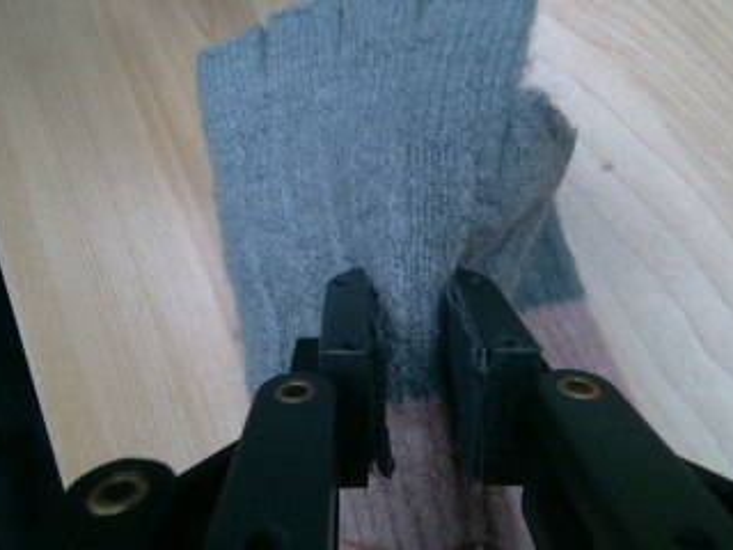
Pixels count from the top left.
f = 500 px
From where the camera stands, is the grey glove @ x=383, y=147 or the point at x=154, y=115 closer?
the grey glove @ x=383, y=147
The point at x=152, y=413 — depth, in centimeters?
18.4 centimeters
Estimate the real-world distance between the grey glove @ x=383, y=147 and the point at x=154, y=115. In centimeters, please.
14.9 centimeters
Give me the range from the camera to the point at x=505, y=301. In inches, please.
3.5 inches
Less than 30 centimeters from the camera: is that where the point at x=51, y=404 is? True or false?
true
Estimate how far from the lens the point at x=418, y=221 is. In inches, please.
3.9 inches
